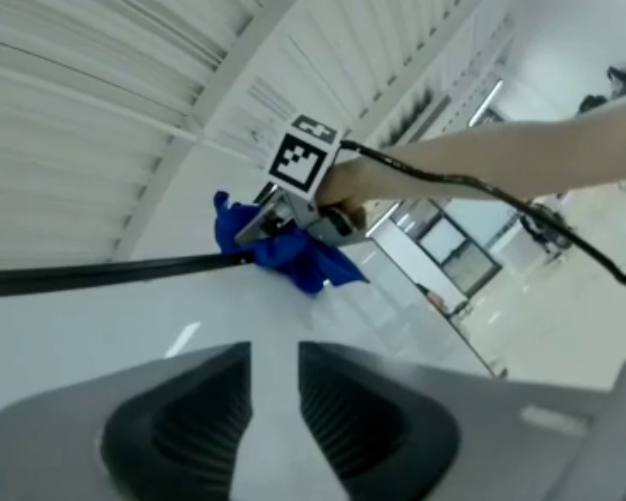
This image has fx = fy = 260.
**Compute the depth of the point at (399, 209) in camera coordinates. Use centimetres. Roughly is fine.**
581cm

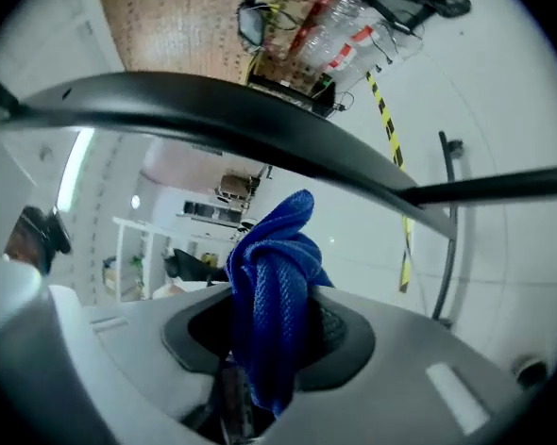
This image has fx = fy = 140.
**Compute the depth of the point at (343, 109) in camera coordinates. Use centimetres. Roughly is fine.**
80cm

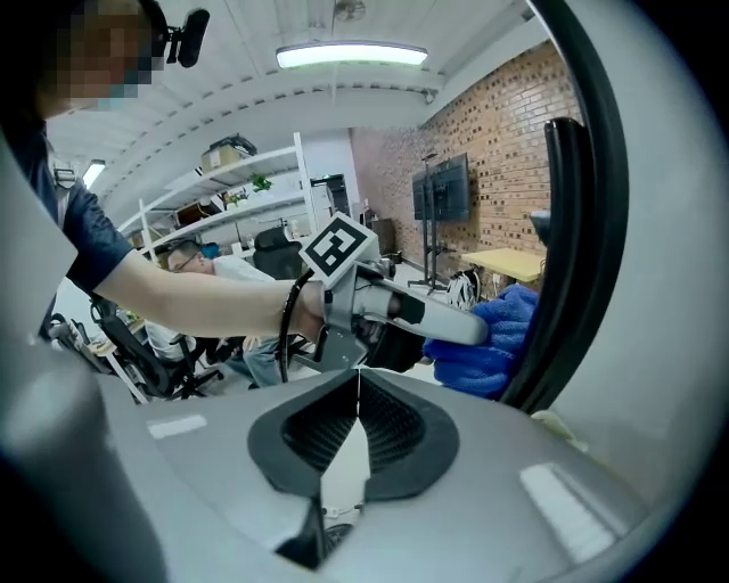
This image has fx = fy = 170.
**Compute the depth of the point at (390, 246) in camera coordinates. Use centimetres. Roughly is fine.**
415cm

